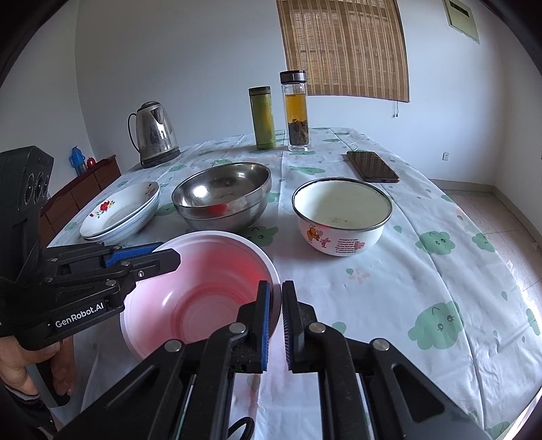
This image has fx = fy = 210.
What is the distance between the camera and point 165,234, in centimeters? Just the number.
27.6
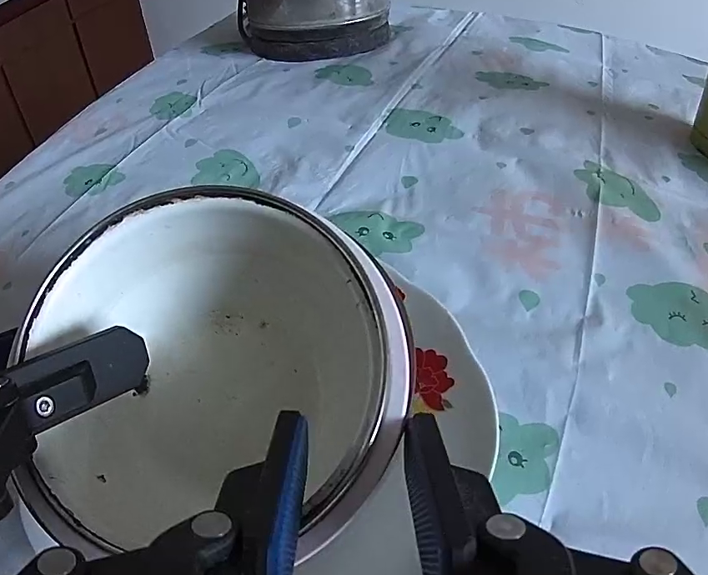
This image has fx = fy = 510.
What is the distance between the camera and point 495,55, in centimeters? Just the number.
47.8
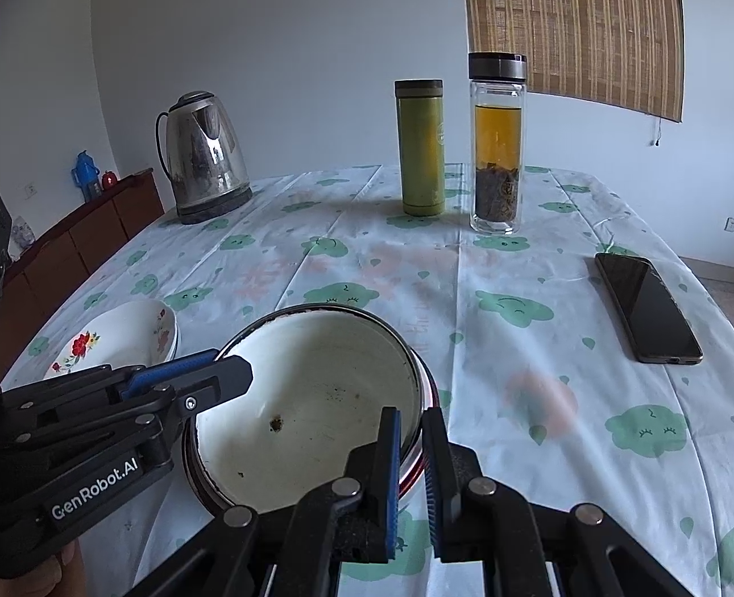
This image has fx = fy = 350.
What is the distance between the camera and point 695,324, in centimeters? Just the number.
22.4
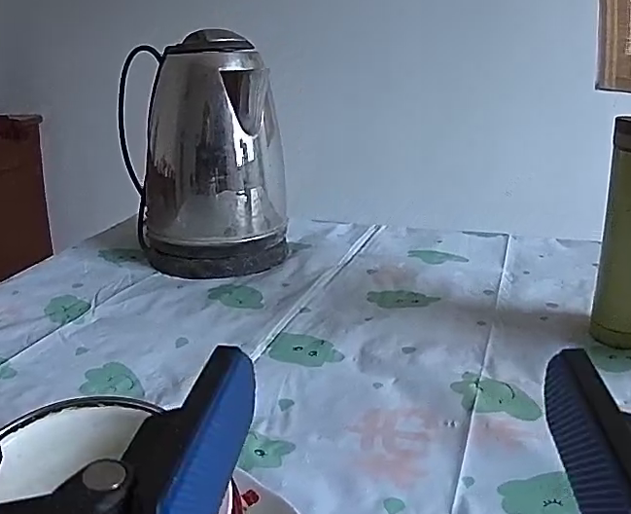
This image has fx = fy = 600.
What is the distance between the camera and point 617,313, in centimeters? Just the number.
44.1
